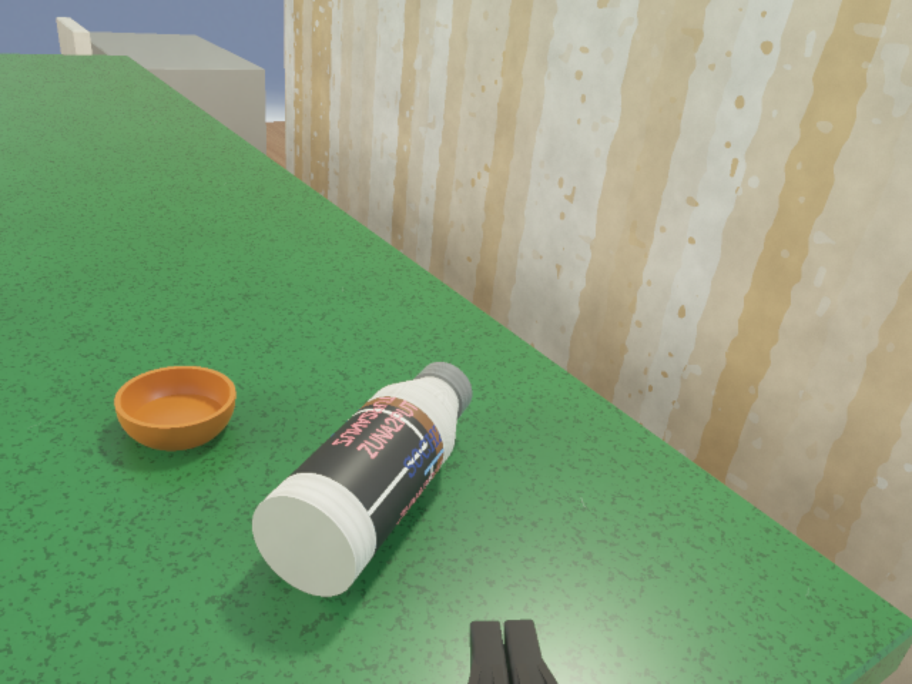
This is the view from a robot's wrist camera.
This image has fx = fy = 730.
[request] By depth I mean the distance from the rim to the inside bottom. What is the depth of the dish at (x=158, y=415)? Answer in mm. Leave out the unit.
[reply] 14
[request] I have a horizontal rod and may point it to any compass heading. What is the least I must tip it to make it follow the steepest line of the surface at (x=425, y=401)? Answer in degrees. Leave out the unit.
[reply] 22
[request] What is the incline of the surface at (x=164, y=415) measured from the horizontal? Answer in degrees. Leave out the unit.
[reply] 0
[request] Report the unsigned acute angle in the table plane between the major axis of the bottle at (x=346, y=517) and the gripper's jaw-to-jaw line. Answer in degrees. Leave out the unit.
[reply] 65
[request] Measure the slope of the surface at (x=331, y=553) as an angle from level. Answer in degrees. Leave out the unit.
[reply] 90
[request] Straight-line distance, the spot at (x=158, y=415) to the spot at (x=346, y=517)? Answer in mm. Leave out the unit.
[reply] 149
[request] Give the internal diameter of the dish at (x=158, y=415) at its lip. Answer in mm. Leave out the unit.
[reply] 50
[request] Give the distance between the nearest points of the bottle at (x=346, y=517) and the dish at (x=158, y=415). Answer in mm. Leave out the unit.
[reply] 62
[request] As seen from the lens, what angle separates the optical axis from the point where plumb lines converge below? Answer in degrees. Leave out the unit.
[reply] 62
